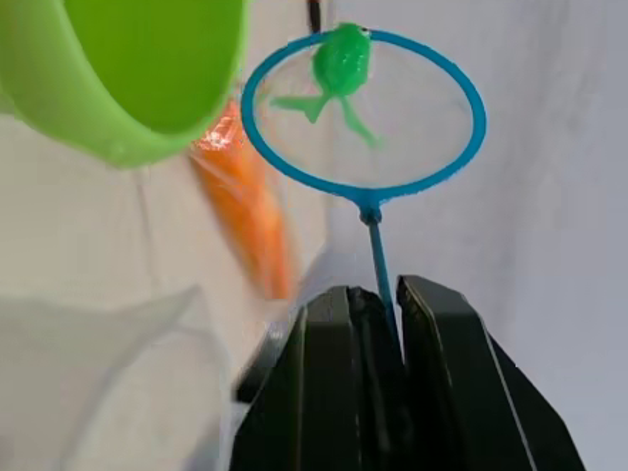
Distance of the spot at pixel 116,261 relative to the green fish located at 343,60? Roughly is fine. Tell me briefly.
roughly 163 mm
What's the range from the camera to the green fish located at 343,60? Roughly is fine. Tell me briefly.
Depth: 176 mm.
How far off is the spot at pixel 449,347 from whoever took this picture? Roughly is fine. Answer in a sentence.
That's 67 mm.
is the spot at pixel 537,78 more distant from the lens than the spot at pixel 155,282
Yes.
